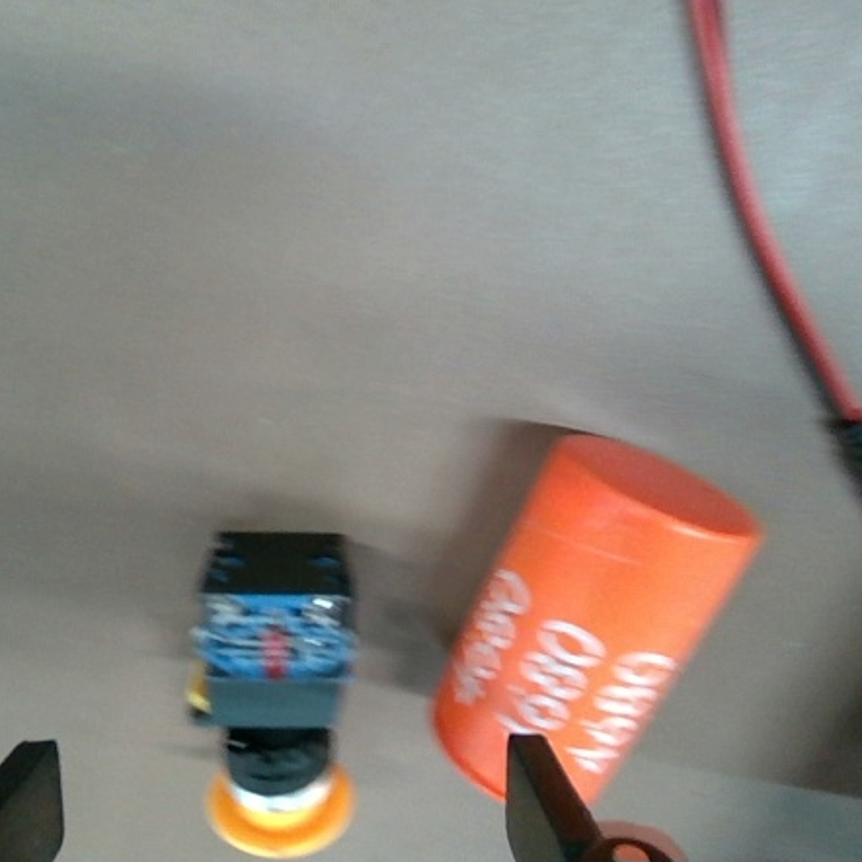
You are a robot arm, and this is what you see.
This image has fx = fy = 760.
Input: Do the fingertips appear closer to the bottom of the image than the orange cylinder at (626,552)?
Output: Yes
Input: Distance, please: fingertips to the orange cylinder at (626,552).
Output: Around 3.3 inches
